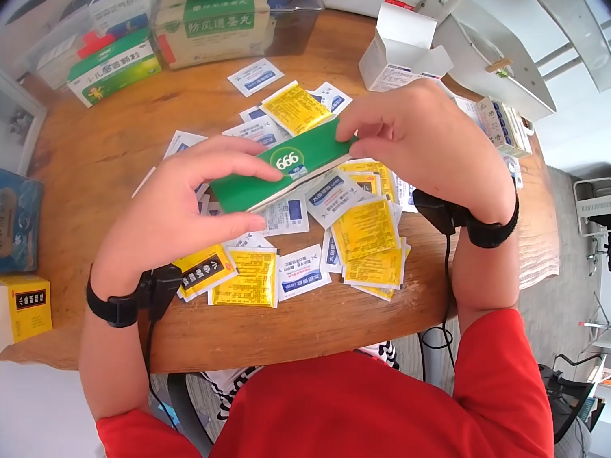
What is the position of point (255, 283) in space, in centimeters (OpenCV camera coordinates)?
(-5.6, 6.2, 27.5)

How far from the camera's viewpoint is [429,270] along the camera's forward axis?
1.078ft

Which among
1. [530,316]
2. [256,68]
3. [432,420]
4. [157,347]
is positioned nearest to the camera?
[432,420]

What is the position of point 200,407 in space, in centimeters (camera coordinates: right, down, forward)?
(-50.9, 85.7, 89.3)

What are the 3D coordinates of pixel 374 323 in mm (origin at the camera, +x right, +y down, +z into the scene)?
(92, 126, 307)

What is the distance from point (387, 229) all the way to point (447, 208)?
0.104 meters

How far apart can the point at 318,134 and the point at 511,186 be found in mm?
180

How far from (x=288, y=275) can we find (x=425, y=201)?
0.171 m

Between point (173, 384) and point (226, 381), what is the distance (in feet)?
0.375

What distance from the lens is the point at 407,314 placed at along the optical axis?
12.48 inches

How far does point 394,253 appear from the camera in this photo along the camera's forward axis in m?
0.304

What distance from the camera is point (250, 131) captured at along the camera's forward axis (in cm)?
29.1

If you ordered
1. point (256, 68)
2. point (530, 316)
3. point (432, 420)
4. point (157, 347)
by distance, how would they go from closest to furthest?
point (432, 420)
point (157, 347)
point (256, 68)
point (530, 316)

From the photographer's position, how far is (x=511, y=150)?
1.128 feet

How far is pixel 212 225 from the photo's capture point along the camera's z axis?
18.2 cm

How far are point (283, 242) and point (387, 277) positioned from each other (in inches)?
5.38

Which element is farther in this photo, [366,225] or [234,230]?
[366,225]

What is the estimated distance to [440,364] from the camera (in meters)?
0.450

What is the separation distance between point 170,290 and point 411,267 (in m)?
0.304

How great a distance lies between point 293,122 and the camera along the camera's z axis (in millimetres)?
299

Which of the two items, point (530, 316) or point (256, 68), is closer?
point (256, 68)

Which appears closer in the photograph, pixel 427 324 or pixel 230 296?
pixel 230 296

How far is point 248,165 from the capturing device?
0.184 meters
